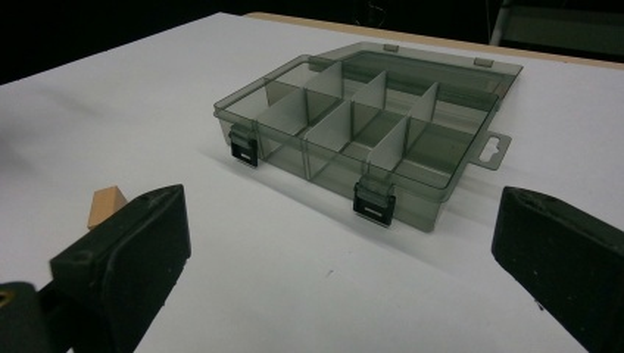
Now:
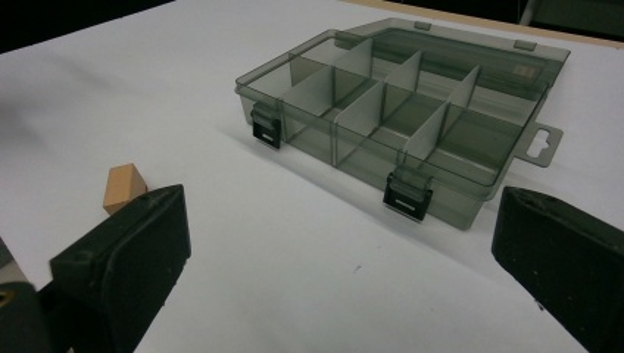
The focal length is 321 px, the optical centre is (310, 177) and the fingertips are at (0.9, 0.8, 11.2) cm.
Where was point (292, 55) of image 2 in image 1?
[267, 79]
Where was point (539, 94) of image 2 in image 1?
[490, 105]
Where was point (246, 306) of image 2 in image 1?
[229, 311]
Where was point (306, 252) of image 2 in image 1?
[282, 260]
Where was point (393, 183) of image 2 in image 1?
[360, 192]
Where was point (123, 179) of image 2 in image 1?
[107, 201]
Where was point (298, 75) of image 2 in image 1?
[273, 98]
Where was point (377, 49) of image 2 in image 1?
[348, 71]
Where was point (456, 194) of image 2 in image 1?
[417, 199]
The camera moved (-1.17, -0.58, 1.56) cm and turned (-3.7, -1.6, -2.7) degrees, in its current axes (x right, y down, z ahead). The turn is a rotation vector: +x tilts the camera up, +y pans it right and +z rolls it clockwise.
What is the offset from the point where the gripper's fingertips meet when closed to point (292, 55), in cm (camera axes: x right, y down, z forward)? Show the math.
In image 1: (267, 79)
Lens distortion: small
Without the rotation = (267, 79) rotated by (3.7, 1.6, 2.7) degrees = (280, 54)
Disparity in x = 280 - 292 = -12 px
Pixels from centre = 280 - 310 = -30 px
Depth = (focal length * move right - pixels from centre * move ahead) / disparity = (321 * (-1.17) - (-30) * 1.56) / (-12) = (-375.57 - (-46.8)) / (-12) = -328.77 / (-12) = 27.4 cm
Right of the camera = (x - centre x) * depth / focal length = (292 - 310) * 27.4 / 321 = -1.5 cm
Down from the camera = (y - centre y) * depth / focal length = (55 - 177) * 27.4 / 321 = -10.4 cm
Offset = (right, down, depth) - fingertips = (-1.5, -10.4, 27.4) - (0.9, 0.8, 11.2) = (-2.4, -11.2, 16.2) cm
Is that point where the fingertips would close? no
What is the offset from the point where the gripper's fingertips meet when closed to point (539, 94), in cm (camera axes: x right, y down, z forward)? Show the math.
In image 1: (490, 105)
Lens distortion: small
Without the rotation = (490, 105) rotated by (3.7, 1.6, 2.7) degrees = (509, 91)
Disparity in x = 509 - 539 = -30 px
Pixels from centre = 509 - 310 = 199 px
Depth = (focal length * move right - pixels from centre * move ahead) / disparity = (321 * (-1.17) - 199 * 1.56) / (-30) = (-375.57 - 310.44) / (-30) = -686.01 / (-30) = 22.9 cm
Right of the camera: about 16.5 cm
Down from the camera: about -6.0 cm
Offset = (right, down, depth) - fingertips = (16.5, -6.0, 22.9) - (0.9, 0.8, 11.2) = (15.6, -6.8, 11.7) cm
Is that point where the fingertips would close? no
